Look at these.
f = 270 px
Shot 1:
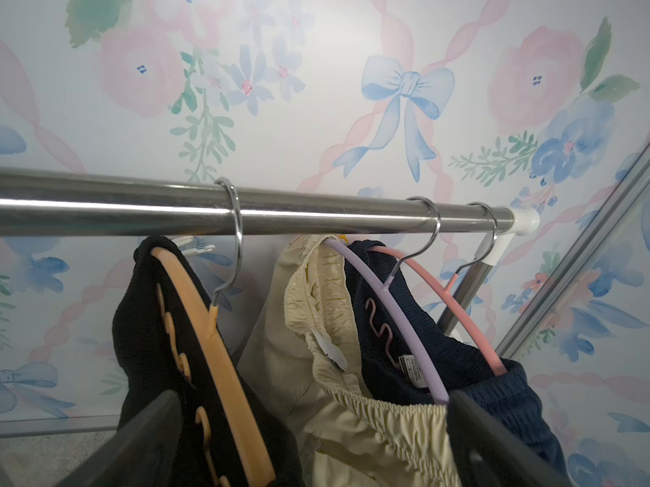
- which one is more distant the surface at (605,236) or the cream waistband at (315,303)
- the surface at (605,236)
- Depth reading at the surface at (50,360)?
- 17.6 inches
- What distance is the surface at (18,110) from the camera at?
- 11.7 inches
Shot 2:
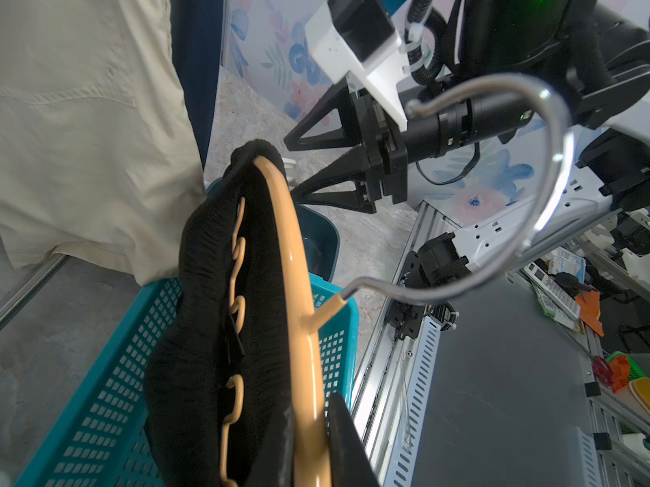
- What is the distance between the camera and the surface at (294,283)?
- 4.1 inches
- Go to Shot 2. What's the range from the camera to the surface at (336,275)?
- 21.5 inches
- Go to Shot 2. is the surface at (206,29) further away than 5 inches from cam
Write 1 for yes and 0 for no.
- 1
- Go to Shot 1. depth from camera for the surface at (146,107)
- 12.8 inches
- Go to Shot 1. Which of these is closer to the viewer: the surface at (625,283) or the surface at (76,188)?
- the surface at (76,188)
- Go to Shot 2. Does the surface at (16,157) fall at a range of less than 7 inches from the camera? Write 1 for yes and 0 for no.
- 0
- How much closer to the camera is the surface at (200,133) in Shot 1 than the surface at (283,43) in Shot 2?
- 14.3 inches
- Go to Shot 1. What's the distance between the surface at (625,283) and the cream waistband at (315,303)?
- 25.7 inches
